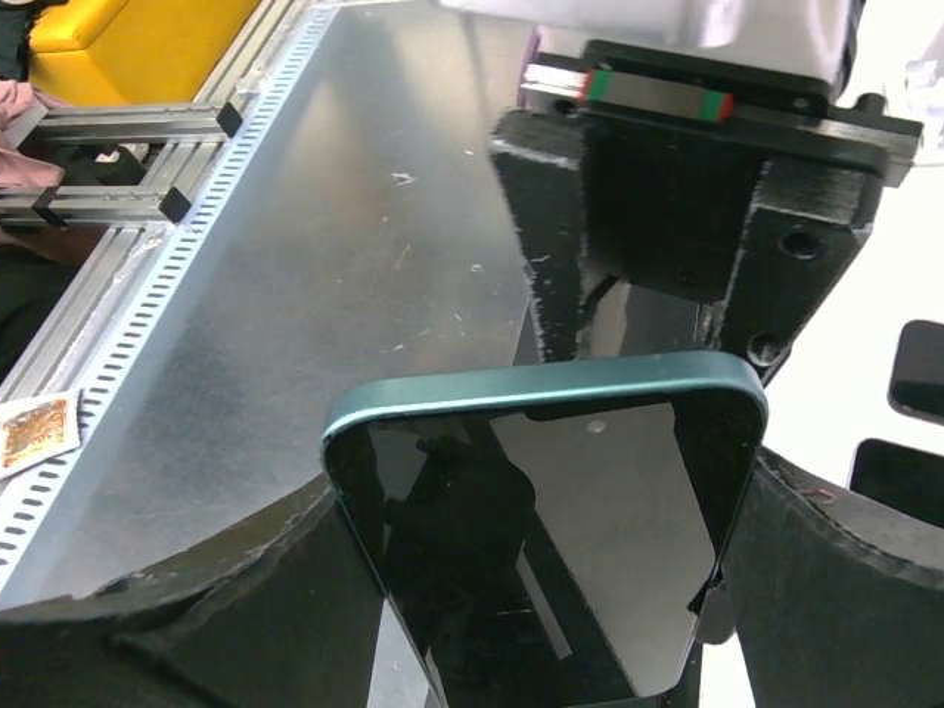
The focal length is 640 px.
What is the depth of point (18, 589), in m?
0.04
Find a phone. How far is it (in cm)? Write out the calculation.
Location: (540, 483)
Opposite edges: (363, 553), (733, 519)
Size in the image = √((733 − 363)² + (553 − 519)²) = 372 px
Physical size ≈ 6.8 cm
Distance from the camera = focal length × physical size / size in the image = 640 × 6.8 / 372 = 11.7 cm
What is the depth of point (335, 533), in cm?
10.5
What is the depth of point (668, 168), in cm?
13.3
